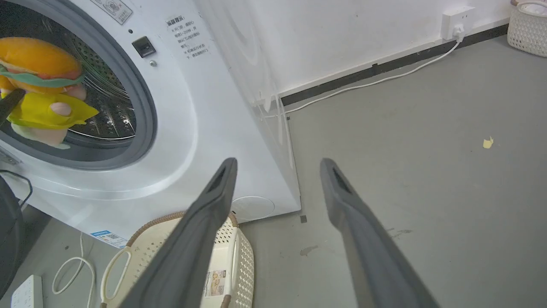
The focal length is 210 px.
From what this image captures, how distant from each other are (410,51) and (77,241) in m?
1.52

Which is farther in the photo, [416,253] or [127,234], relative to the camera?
[127,234]

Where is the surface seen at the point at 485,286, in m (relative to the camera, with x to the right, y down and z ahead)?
(0.381, 0.241, 0.344)

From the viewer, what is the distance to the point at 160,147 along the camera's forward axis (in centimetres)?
39.4

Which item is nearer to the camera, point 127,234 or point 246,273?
point 246,273

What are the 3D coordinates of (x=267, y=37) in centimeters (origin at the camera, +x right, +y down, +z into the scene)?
(-1.5, -41.4, 75.4)

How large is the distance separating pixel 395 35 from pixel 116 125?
930mm

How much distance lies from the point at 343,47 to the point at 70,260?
1.31 meters

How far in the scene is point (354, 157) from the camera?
632mm

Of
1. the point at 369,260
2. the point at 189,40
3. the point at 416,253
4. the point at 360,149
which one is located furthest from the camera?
the point at 360,149

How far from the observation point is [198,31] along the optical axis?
244 millimetres

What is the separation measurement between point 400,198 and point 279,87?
2.022ft

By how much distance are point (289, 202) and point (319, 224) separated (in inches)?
3.97

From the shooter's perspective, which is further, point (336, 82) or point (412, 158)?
point (336, 82)

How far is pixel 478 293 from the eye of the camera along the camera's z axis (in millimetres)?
342

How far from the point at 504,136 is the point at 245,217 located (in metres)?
0.70

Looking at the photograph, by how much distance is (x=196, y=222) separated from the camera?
0.07m

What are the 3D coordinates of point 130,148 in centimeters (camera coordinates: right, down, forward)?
(-26.7, -0.7, 39.0)

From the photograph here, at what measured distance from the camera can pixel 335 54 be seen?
0.80m

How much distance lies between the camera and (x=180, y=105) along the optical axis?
0.33 m

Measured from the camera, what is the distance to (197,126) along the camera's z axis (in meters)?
0.34

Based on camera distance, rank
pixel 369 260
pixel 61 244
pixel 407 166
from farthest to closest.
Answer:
pixel 61 244 > pixel 407 166 > pixel 369 260

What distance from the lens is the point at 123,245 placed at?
0.65 metres
